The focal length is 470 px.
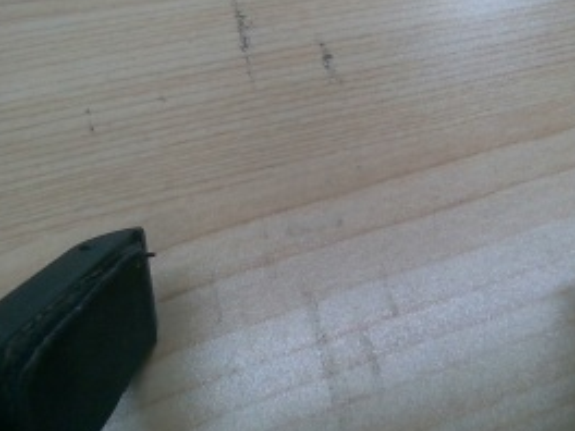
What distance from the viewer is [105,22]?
146 mm

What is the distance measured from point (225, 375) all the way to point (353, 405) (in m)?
0.03

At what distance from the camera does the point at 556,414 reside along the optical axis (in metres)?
0.08

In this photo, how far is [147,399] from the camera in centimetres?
9.6

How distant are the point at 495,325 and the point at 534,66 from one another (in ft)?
0.24

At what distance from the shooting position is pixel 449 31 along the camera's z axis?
0.13 meters

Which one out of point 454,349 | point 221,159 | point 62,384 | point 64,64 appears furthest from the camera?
point 64,64

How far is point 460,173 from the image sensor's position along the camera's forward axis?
11.0 cm

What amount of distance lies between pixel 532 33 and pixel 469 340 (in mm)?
90

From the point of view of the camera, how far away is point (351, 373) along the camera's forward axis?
93mm

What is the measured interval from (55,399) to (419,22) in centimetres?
12.5

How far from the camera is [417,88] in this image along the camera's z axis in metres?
0.12

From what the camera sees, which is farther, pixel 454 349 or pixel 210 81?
pixel 210 81

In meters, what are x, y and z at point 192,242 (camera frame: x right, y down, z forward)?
(-0.021, 0.006, 0.110)

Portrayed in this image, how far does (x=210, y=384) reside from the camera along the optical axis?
0.10m

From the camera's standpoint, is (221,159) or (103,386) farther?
(221,159)

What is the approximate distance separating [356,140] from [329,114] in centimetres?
1.1

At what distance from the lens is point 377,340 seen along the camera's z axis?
95mm

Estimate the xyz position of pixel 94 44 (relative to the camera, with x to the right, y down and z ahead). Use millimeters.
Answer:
(-55, -49, 142)

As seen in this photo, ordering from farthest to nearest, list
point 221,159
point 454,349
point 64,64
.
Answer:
point 64,64, point 221,159, point 454,349

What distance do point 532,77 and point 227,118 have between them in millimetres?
82

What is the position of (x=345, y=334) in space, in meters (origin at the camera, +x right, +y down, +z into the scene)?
(0.012, 0.024, 0.096)

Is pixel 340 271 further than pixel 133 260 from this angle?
Yes
